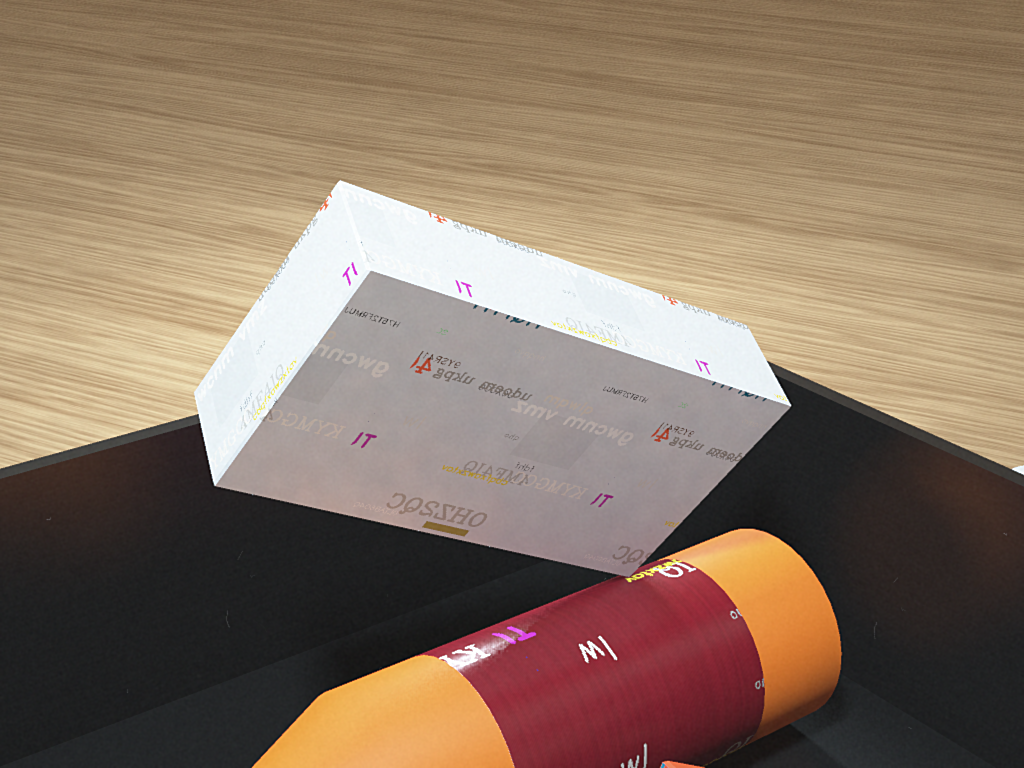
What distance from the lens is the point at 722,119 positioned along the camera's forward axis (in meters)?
1.505

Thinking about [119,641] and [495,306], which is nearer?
[495,306]

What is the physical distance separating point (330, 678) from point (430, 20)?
1321 millimetres

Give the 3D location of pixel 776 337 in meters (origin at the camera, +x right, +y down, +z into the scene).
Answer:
(0.163, -0.029, 1.031)

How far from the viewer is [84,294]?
3.579 feet

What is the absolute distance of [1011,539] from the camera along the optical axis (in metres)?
0.598

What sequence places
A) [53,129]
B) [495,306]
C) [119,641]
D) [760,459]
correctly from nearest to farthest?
[495,306] < [119,641] < [760,459] < [53,129]

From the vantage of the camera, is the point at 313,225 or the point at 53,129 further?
the point at 53,129

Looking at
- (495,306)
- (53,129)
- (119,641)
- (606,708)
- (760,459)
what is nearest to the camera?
(495,306)

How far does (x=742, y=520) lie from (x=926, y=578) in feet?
0.327

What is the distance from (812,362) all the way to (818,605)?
0.394 meters

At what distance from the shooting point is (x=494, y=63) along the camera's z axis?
1.700 m

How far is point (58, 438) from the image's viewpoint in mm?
894

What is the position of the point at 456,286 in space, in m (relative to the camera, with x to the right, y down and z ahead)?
(-0.016, -0.029, 0.492)

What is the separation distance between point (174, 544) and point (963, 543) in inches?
11.72

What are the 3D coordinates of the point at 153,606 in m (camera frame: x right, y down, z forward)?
(-0.139, 0.086, 0.646)

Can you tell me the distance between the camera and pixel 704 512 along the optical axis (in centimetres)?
73.5

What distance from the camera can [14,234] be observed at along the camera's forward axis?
3.938 ft

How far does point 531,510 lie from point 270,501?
0.459 feet

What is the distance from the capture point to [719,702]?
58.8cm

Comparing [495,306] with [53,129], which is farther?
[53,129]

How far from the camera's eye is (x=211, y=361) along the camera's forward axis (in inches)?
39.00

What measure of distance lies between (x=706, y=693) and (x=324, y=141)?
93.0cm
